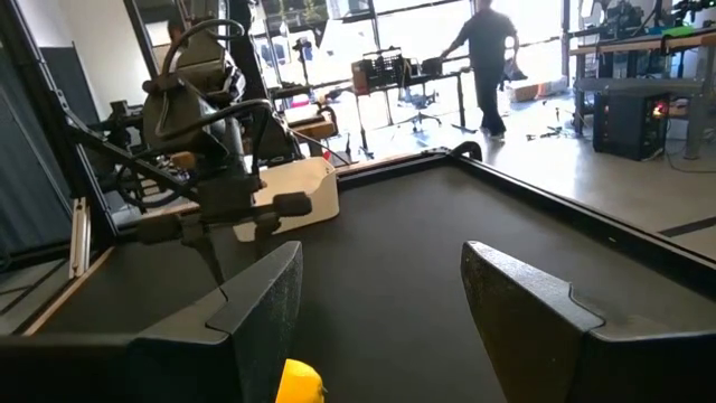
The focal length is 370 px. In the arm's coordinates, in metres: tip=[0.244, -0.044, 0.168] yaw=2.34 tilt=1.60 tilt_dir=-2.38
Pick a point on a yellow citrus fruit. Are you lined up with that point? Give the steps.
Yellow citrus fruit: pixel (302, 382)
Spot straight below the gripper: below the image
Gap right in the image ≈ -0.075 m
Gap up in the image ≈ 0.103 m
Image right, in the arm's axes = (cos(yaw), sin(yaw)) = (cos(2.34), sin(2.34)) = (-0.696, 0.718)
Image up, in the arm's axes = (-sin(yaw), cos(yaw)) = (-0.718, -0.696)
Move = gap right × image right + gap up × image up = -0.075 × (-0.696, 0.718) + 0.103 × (-0.718, -0.696) = (-0.022, -0.126) m
New position = tip + move = (0.244, -0.044) + (-0.022, -0.126) = (0.222, -0.170) m
Distance to move = √((-0.022)² + (-0.126)²) = 0.128 m
Lined up (within 0.02 m)? 0.128 ≥ 0.02, so no
